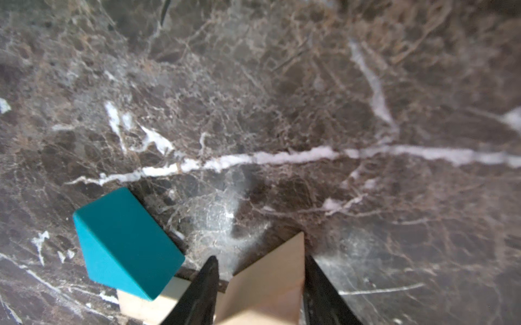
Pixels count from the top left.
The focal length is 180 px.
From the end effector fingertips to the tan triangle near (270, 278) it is 0.4 inches.
